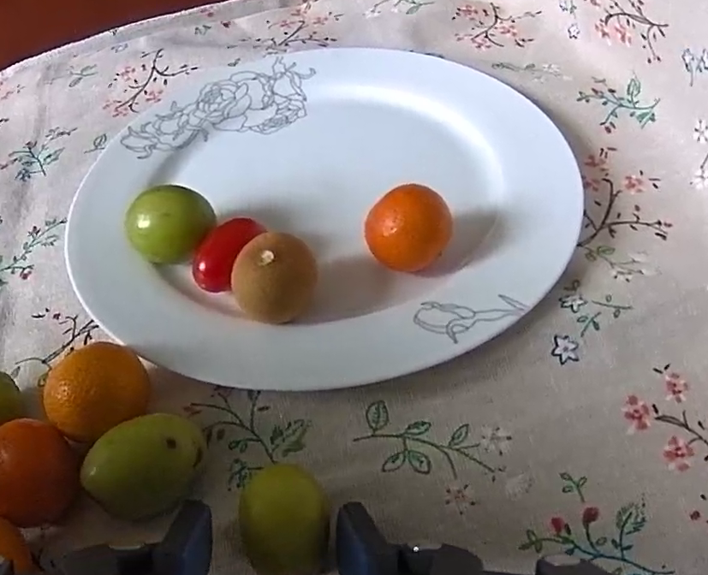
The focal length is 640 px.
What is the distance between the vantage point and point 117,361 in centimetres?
17.9

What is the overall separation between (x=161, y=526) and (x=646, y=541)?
0.137 m

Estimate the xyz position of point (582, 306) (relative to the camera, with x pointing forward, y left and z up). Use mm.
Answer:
(202, -76, -5)

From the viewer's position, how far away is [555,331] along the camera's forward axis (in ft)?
0.649

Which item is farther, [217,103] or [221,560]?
[217,103]

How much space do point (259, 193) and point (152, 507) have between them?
0.138 metres

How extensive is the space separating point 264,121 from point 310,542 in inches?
8.03

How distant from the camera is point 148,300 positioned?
21.2cm

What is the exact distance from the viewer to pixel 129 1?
14.21 inches

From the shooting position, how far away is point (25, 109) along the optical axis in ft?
1.112

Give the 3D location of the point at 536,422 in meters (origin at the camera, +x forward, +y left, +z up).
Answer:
(0.180, -0.055, -0.038)

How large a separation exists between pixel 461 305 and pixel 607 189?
0.328ft

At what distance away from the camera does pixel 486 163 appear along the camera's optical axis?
0.255 m

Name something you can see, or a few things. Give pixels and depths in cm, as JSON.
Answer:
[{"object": "red cherry tomato", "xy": [225, 251], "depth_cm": 21.3}, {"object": "small green fruit", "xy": [282, 520], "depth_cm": 14.8}, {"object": "white plate", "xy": [449, 134], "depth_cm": 27.1}, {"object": "small orange", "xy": [408, 227], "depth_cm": 20.4}, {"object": "brown fruit", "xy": [276, 277], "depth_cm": 19.3}]

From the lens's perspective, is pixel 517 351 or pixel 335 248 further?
pixel 335 248

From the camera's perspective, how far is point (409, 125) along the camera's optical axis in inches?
10.97

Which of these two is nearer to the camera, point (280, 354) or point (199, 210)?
point (280, 354)

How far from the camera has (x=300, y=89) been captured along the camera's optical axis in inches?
11.84
